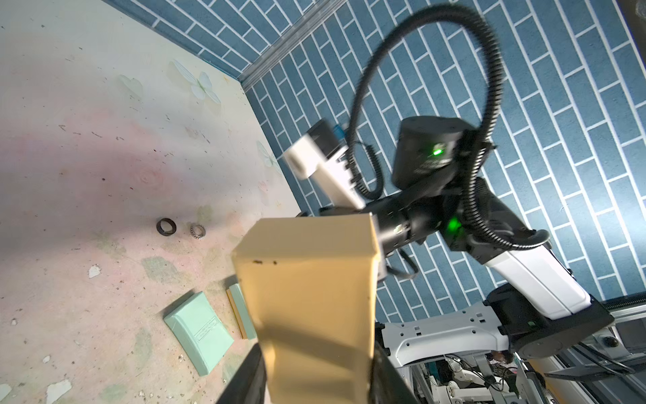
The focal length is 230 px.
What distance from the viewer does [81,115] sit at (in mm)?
274

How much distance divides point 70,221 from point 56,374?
0.423 ft

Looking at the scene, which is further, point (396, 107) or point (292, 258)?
point (396, 107)

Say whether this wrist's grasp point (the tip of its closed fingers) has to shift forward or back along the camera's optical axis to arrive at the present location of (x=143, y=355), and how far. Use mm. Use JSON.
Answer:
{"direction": "forward", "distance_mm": 139}

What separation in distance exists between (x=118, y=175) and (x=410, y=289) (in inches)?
28.58

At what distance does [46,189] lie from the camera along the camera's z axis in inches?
8.69

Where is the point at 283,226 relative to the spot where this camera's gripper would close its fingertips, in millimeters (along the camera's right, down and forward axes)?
(-11, -47, -17)

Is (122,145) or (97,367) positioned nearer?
(97,367)

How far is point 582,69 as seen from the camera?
0.506 m

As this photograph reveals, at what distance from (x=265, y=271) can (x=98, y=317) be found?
0.255 m

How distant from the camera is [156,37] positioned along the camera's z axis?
45.0 cm

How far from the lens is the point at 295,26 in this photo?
0.659 meters

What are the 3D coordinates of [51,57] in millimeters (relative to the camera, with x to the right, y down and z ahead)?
(-318, -181, 272)

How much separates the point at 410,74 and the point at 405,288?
57.2cm

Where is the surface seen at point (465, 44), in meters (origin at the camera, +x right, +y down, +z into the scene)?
(0.372, -0.400, 0.563)

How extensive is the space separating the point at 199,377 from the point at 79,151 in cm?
28.3

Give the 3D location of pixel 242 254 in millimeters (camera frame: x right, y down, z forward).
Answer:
(-22, 11, 67)

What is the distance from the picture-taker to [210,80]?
56.3 cm

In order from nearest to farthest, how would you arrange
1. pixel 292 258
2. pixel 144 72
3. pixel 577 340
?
pixel 292 258 < pixel 577 340 < pixel 144 72

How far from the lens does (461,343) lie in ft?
1.279

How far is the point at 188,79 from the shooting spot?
1.607 ft

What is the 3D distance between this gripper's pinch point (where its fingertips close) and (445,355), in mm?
434

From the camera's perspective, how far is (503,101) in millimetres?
559

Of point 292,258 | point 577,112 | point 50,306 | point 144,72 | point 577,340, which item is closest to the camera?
point 292,258

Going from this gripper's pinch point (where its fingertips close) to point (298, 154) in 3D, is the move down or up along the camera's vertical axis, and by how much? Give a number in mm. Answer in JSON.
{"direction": "up", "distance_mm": 101}

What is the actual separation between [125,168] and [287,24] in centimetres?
59.8

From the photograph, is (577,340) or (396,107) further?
(396,107)
